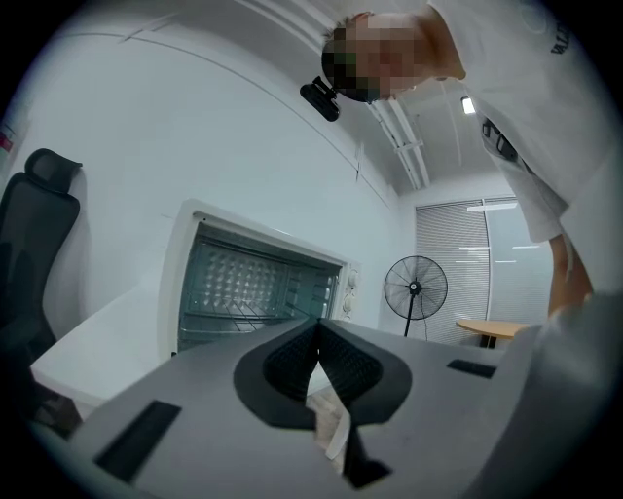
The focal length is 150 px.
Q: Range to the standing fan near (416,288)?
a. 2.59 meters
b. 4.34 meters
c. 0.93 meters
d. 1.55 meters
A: d
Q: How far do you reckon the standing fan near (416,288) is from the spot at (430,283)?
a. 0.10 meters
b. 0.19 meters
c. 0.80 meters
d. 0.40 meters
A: b
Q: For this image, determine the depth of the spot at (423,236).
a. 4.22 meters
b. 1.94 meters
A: b
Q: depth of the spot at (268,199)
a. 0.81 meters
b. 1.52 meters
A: a
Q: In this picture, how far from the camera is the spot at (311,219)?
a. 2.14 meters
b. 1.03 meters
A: b
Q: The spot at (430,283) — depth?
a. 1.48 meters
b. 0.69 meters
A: a
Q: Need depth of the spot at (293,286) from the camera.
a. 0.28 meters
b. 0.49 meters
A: b
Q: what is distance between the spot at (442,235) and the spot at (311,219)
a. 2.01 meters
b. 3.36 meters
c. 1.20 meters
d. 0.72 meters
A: a
